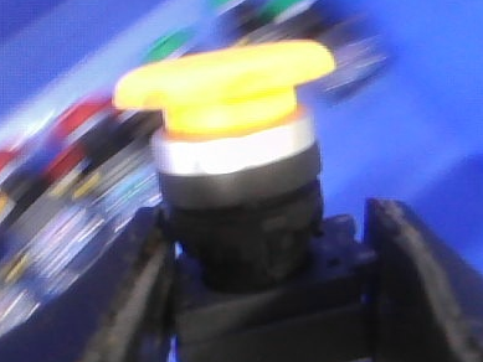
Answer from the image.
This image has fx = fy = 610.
Measure the width of the yellow button at pixel 226,92 from the image.
=> about 0.013 metres
How much does the yellow button at pixel 226,92 measure along its longest side?
=> about 0.031 metres
